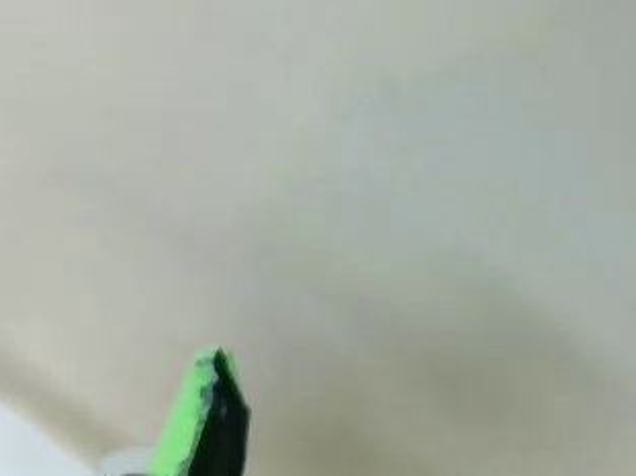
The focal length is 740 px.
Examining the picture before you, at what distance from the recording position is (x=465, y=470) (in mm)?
273

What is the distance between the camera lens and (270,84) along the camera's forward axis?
0.283 m

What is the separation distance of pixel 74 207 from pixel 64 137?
28 millimetres

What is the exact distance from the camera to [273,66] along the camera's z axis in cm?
28.4

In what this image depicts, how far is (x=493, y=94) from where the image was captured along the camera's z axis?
0.919 ft

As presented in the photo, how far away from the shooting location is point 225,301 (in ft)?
0.917

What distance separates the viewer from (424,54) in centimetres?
28.2

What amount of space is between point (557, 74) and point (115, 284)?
19.2cm

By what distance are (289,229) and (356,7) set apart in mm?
92

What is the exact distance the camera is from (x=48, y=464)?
10.82 inches

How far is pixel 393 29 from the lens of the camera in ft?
0.928

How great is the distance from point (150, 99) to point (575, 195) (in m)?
0.171

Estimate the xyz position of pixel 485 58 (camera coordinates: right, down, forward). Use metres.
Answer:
(0.065, -0.071, 0.281)

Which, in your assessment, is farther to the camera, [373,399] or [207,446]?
[373,399]

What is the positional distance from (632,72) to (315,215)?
142 mm

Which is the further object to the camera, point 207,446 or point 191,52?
point 191,52

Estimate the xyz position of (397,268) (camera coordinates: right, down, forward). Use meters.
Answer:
(0.030, 0.012, 0.278)

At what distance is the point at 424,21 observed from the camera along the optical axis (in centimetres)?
28.2

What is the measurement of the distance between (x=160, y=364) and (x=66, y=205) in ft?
0.235

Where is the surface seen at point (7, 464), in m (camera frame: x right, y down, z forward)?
(-0.128, 0.092, 0.275)

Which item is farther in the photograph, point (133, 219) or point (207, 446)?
point (133, 219)
